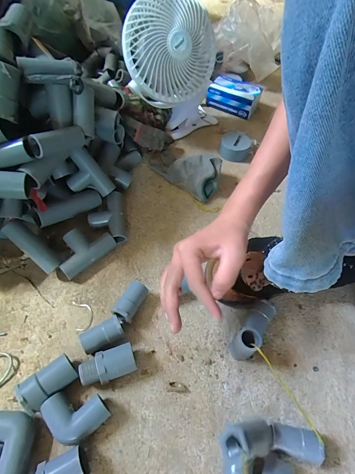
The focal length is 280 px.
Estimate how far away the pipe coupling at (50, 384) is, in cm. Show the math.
Opposite edges: (20, 404), (73, 365)
True span: about 7.6 cm
Span in the image = sqrt((73 - 20)^2 + (404 - 365)^2) = 66 px
Distance = focal length * true span / span in the image = 280 * 7.6 / 66 = 32.2 cm
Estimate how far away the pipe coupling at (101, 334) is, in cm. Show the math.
Opposite edges: (81, 346), (121, 324)
True span: about 5.8 cm
Span in the image = sqrt((121 - 81)^2 + (346 - 324)^2) = 46 px
Distance = focal length * true span / span in the image = 280 * 5.8 / 46 = 35.3 cm
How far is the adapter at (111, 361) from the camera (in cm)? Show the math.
Opposite edges: (78, 375), (134, 357)
True span: about 7.1 cm
Span in the image = sqrt((134 - 78)^2 + (375 - 357)^2) = 59 px
Distance = focal length * true span / span in the image = 280 * 7.1 / 59 = 33.7 cm
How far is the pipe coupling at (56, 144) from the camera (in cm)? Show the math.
Opposite edges: (29, 145), (84, 134)
True span: about 7.2 cm
Span in the image = sqrt((84 - 29)^2 + (145 - 134)^2) = 56 px
Distance = focal length * true span / span in the image = 280 * 7.2 / 56 = 36.0 cm
